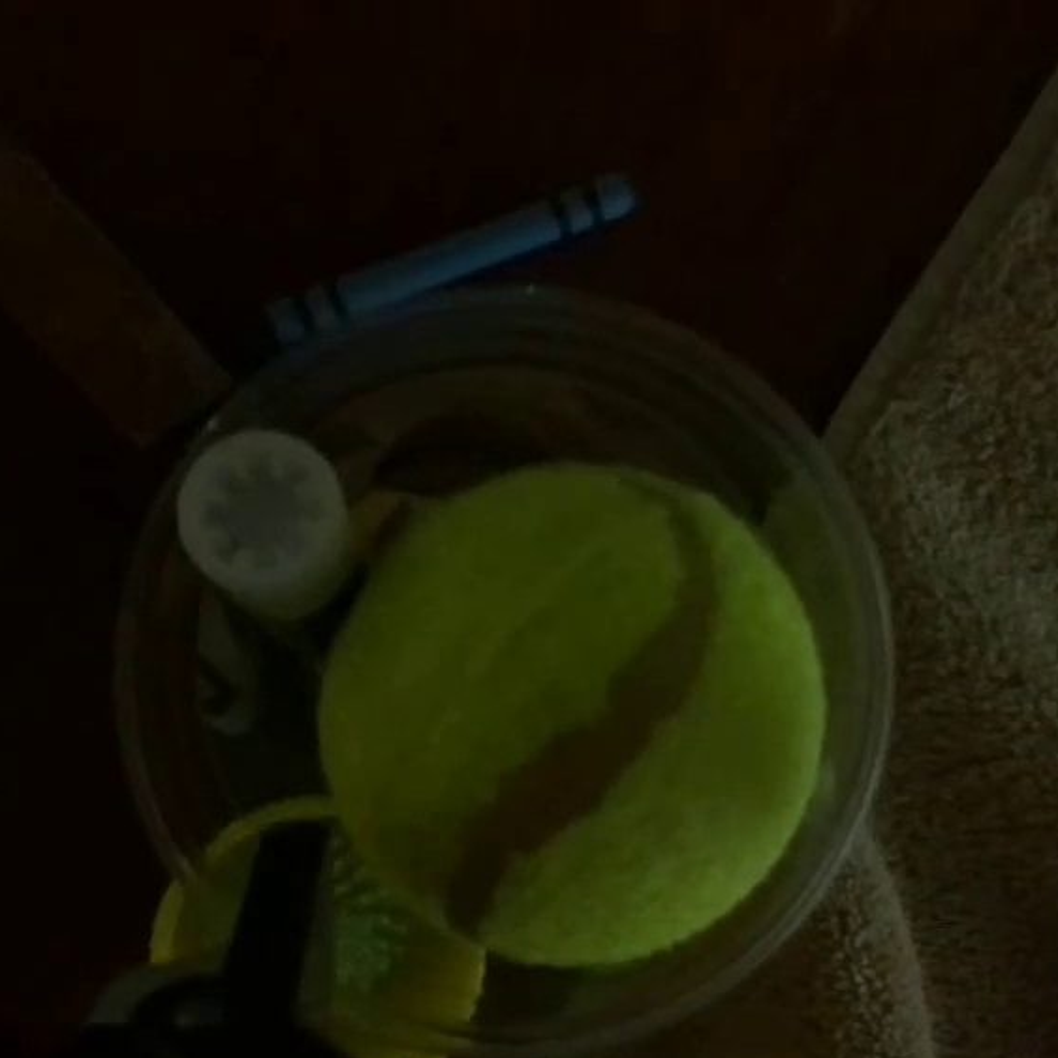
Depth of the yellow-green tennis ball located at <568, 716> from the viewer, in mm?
149 millimeters
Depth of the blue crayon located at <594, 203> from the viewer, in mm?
263 millimeters
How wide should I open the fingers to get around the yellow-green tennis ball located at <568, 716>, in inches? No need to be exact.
2 inches
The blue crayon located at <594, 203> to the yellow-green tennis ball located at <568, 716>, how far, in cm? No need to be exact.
15 centimeters
